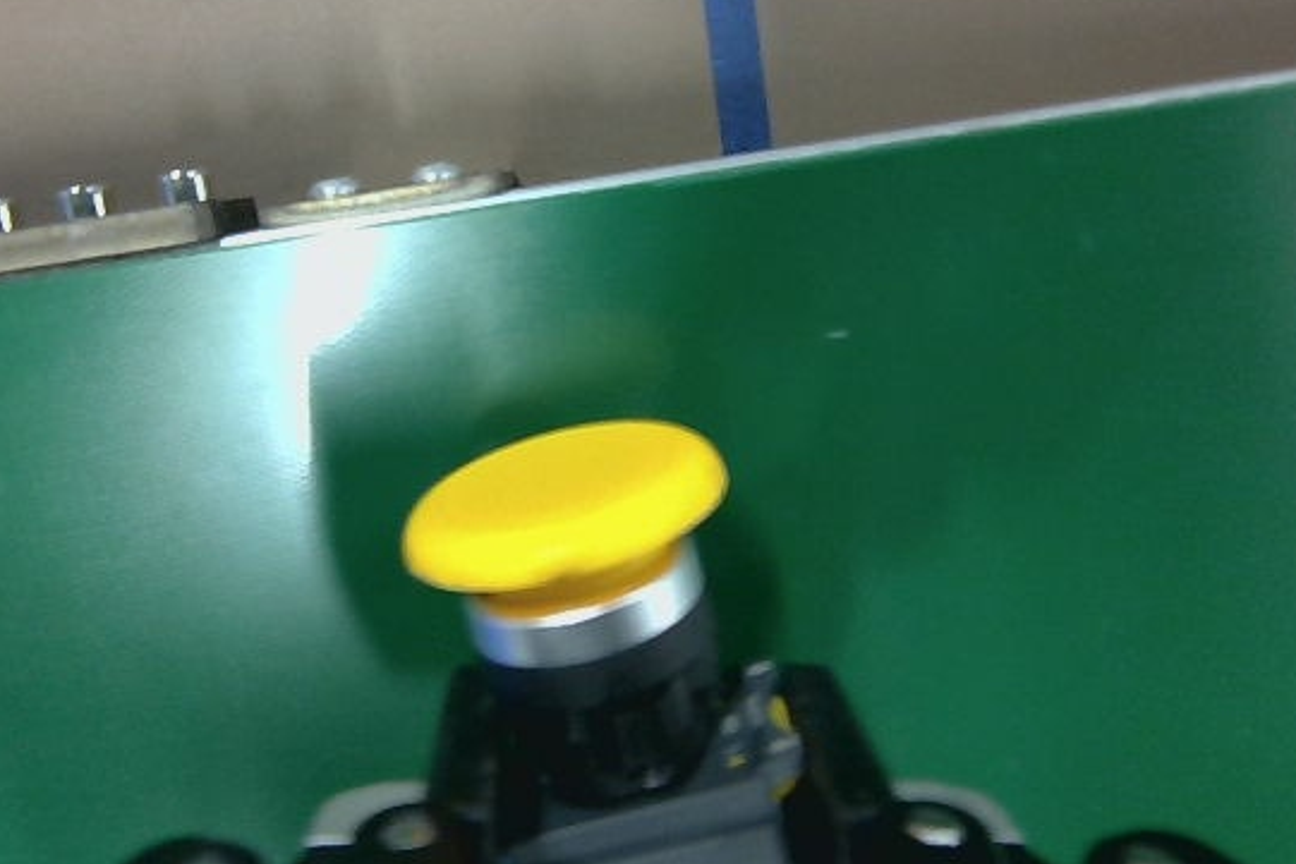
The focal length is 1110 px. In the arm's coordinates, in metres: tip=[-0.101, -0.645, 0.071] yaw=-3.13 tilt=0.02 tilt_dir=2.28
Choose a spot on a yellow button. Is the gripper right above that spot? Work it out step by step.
Yellow button: pixel (568, 508)
Spot straight below the gripper: (657, 730)
Gap right in the image ≈ -0.012 m
Gap up in the image ≈ 0.039 m
Image right, in the arm's axes = (cos(yaw), sin(yaw)) = (cos(-3.13), sin(-3.13)) = (-1.000, -0.012)
Image up, in the arm's axes = (-sin(yaw), cos(yaw)) = (0.012, -1.000)
Move = gap right × image right + gap up × image up = -0.012 × (-1.000, -0.012) + 0.039 × (0.012, -1.000) = (0.012, -0.039) m
New position = tip + move = (-0.101, -0.645) + (0.012, -0.039) = (-0.089, -0.684) m
Distance to move = √(0.012² + (-0.039)²) = 0.041 m
Lined up (within 0.02 m)? 0.041 ≥ 0.02, so no
